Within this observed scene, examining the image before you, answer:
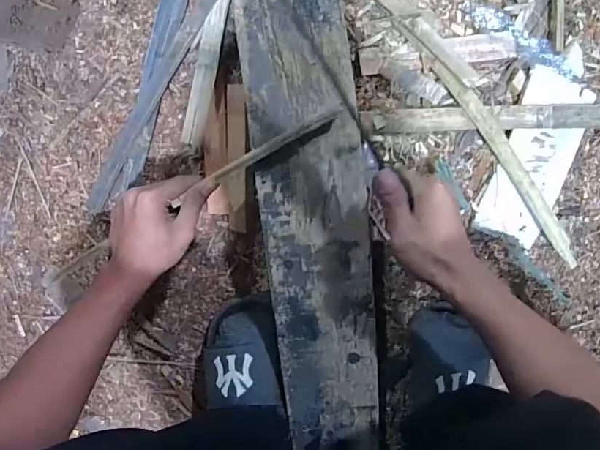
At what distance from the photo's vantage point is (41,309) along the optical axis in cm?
65.6

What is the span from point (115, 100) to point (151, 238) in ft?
0.719

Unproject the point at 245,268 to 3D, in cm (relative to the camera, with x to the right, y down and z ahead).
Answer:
(-7.0, 5.6, 57.5)

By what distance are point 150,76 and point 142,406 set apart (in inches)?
20.37

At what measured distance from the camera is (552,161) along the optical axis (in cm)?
45.8

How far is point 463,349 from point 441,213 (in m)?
0.226

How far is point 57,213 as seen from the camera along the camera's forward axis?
61.2cm

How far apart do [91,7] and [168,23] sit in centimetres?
10.6

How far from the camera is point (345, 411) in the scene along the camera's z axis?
52.8cm

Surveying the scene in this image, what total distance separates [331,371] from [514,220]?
0.907 ft

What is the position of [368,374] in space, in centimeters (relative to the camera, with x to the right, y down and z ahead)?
(8.3, 17.8, 51.2)

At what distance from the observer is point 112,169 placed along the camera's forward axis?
0.541 meters

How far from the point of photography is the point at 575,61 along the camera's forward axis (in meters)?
0.418

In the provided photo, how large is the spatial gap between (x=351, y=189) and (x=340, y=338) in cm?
17.2

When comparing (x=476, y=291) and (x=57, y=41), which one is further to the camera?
(x=57, y=41)

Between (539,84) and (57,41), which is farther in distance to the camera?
(57,41)

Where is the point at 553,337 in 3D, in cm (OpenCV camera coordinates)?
(23.0, 10.6, 35.3)

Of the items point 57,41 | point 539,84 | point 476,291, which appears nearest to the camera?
point 476,291

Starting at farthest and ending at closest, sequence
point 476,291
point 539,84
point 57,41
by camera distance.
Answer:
1. point 57,41
2. point 539,84
3. point 476,291

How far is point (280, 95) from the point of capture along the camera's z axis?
444mm

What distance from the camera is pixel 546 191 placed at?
0.467 metres

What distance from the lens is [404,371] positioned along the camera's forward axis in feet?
1.794
